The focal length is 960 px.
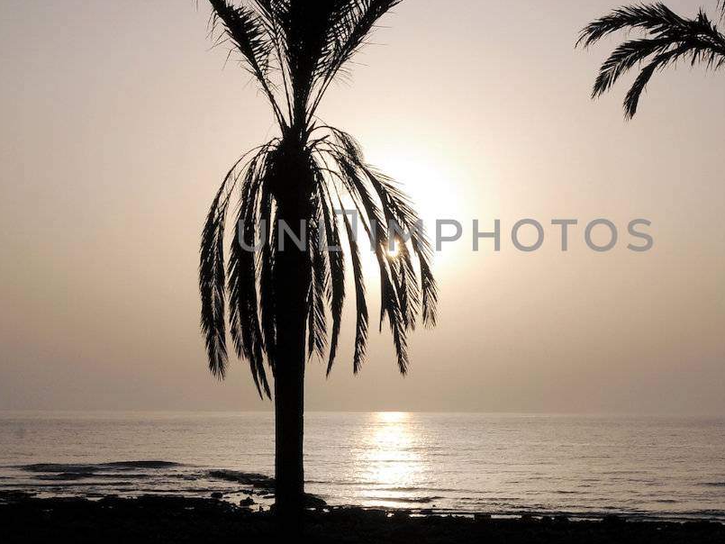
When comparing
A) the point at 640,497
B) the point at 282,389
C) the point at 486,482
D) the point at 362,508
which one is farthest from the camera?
the point at 486,482

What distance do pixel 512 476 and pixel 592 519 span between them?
3429 cm

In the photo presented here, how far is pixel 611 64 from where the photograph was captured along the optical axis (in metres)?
14.4

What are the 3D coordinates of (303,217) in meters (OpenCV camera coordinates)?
(-0.79, -0.73, 12.90)

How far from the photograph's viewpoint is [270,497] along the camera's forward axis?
49877 millimetres

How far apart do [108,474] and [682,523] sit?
46.8 m

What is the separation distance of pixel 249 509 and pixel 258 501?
7719 millimetres

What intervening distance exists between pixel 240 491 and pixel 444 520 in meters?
24.9

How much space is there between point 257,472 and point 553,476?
2218 cm

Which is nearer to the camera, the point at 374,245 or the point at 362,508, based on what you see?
the point at 374,245

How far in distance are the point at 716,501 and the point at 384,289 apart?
4305 cm

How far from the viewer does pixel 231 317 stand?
13398 millimetres

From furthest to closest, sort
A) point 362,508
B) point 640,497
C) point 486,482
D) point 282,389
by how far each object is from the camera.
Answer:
point 486,482
point 640,497
point 362,508
point 282,389

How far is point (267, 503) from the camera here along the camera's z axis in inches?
1810

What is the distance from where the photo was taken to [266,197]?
13.2m

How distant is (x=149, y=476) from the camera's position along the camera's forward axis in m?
67.9

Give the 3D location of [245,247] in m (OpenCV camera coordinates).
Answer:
(-1.59, -0.34, 13.26)

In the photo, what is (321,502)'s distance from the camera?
46.9 metres

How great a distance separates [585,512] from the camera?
4434cm

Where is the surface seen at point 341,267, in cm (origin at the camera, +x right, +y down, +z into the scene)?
(-28, -7, 1352)

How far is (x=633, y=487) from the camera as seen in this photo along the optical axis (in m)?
60.1

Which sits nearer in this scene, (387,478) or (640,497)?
(640,497)

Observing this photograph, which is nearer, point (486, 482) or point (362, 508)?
point (362, 508)
